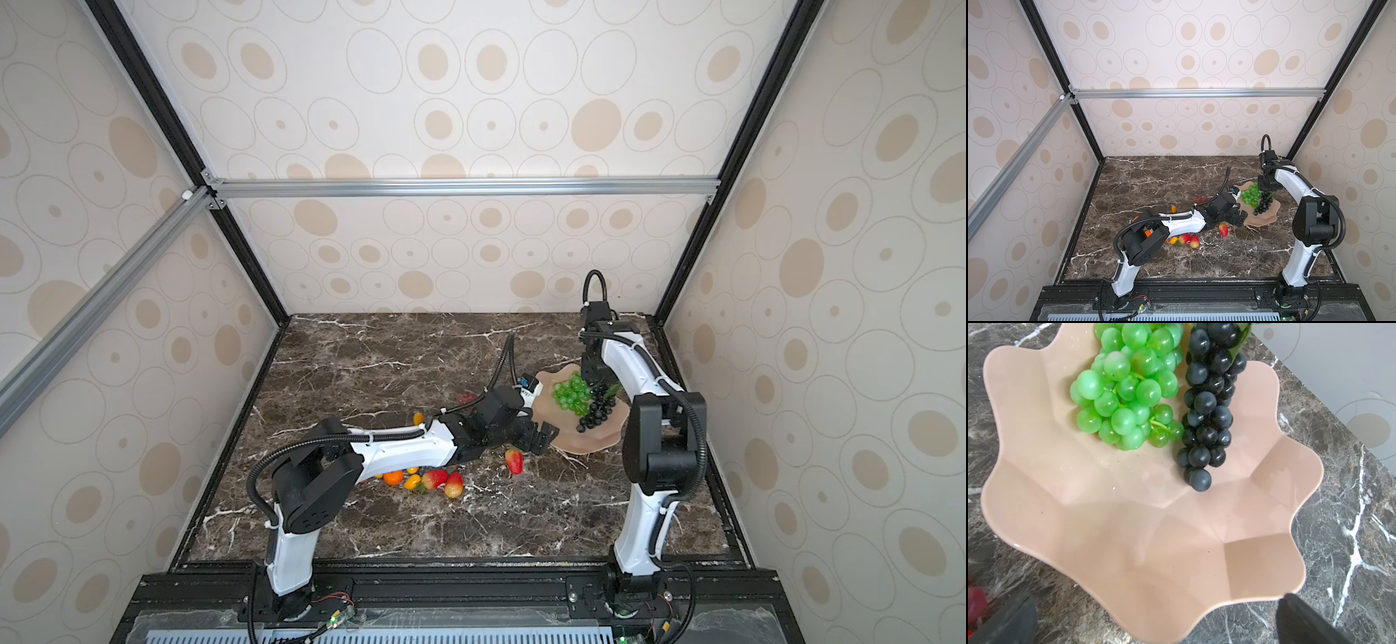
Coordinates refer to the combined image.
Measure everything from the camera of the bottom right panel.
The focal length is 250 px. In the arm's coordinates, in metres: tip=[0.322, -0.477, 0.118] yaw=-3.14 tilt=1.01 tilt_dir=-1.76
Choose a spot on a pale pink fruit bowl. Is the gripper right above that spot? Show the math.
Pale pink fruit bowl: at (1041, 515)
Where the gripper would land: (1131, 613)
Offset right in the picture ≈ -0.053 m
Offset up in the picture ≈ 0.047 m
Picture right, in the arm's axes = (cos(yaw), sin(yaw)) = (cos(-3.14), sin(-3.14)) = (-1.000, -0.002)
Picture up, in the arm's axes = (-sin(yaw), cos(yaw)) = (0.002, -1.000)
Move = offset right · picture right + offset up · picture up = -0.053 · (-1.000, -0.002) + 0.047 · (0.002, -1.000) = (0.053, -0.047) m
Target = tip + move = (0.322, -0.477) + (0.053, -0.047) = (0.375, -0.524) m
Distance to move = √(0.053² + (-0.047)²) = 0.071 m
Lined up (within 0.02 m)? 0.071 ≥ 0.02, so no
